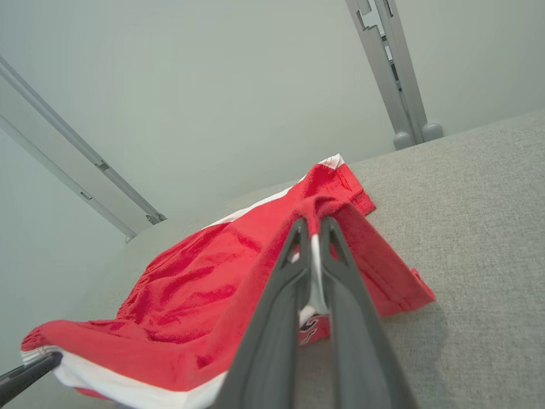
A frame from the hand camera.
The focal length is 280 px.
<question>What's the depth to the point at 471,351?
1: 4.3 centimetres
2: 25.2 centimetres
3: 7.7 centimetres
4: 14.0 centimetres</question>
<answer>4: 14.0 centimetres</answer>
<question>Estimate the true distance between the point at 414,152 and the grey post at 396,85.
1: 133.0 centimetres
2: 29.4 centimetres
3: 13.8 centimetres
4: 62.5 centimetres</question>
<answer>2: 29.4 centimetres</answer>
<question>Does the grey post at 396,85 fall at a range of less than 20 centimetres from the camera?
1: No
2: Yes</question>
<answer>1: No</answer>
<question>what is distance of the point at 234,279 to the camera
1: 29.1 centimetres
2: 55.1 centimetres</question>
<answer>1: 29.1 centimetres</answer>
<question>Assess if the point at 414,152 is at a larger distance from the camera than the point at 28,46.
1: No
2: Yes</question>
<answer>1: No</answer>
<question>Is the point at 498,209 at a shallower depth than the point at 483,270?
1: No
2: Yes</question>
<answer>1: No</answer>
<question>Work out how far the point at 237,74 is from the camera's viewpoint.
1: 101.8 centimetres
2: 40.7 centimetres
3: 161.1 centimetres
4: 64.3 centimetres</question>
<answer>4: 64.3 centimetres</answer>
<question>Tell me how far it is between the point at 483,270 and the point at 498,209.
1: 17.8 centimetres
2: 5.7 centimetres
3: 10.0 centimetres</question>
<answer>2: 5.7 centimetres</answer>
